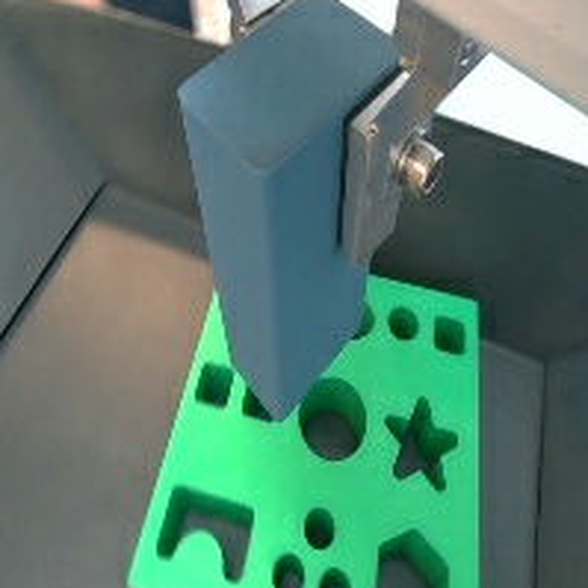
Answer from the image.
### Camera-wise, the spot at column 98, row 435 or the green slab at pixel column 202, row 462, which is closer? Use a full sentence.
Of the green slab at pixel column 202, row 462 and the spot at column 98, row 435, the one nearer the lens is the green slab at pixel column 202, row 462.

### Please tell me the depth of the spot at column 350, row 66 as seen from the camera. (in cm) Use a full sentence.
From where the picture was taken, the spot at column 350, row 66 is about 11.6 centimeters away.

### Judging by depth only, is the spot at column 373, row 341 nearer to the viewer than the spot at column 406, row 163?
no

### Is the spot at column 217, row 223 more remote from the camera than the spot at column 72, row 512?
no

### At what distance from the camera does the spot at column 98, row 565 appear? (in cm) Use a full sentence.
The z-distance from the camera to the spot at column 98, row 565 is 36.0 centimeters.

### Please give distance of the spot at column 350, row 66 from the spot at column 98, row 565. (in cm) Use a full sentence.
Measured point to point, the spot at column 350, row 66 and the spot at column 98, row 565 are 35.7 centimeters apart.

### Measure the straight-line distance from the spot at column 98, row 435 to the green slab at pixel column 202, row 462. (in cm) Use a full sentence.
The Euclidean distance from the spot at column 98, row 435 to the green slab at pixel column 202, row 462 measures 11.9 centimeters.

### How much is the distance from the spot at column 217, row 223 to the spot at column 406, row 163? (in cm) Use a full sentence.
distance from the spot at column 217, row 223 to the spot at column 406, row 163 is roughly 5.5 centimeters

